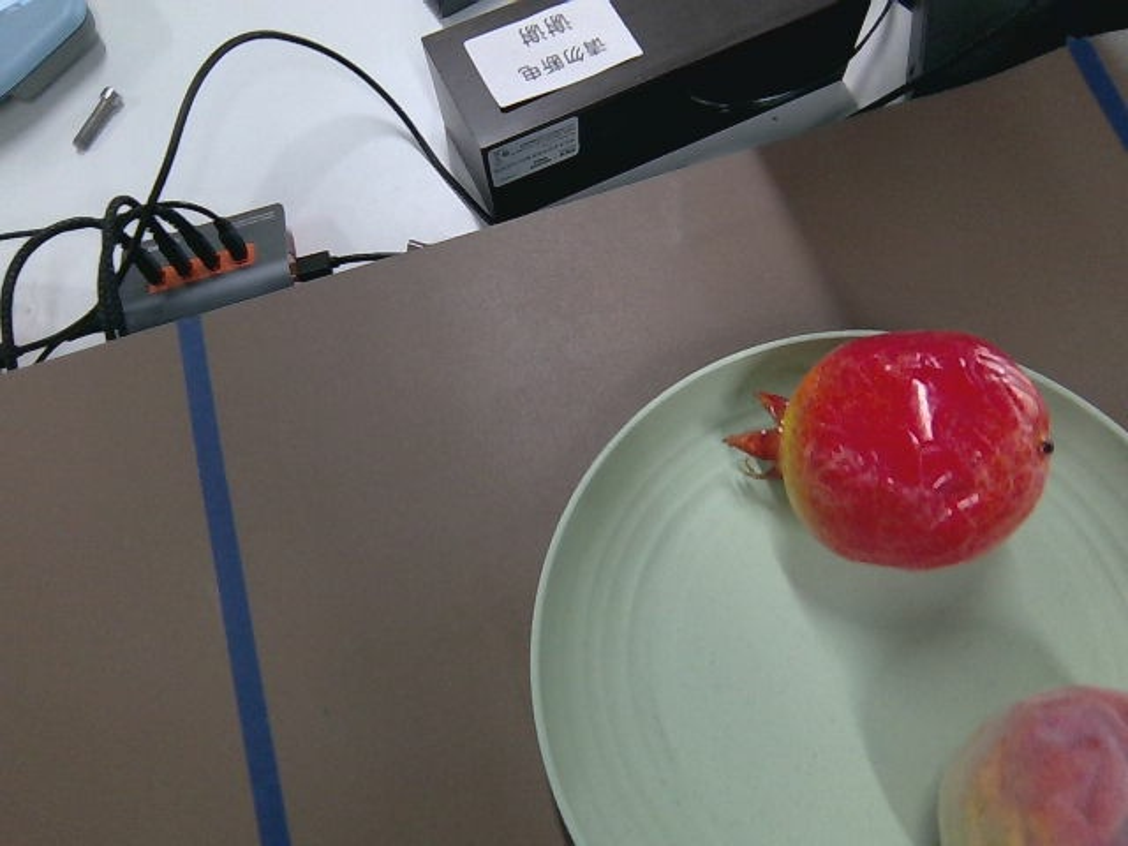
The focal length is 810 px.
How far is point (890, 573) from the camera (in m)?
0.29
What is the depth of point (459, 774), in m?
0.29
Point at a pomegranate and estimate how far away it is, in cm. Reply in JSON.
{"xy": [910, 445], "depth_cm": 24.2}
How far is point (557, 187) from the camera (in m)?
0.43
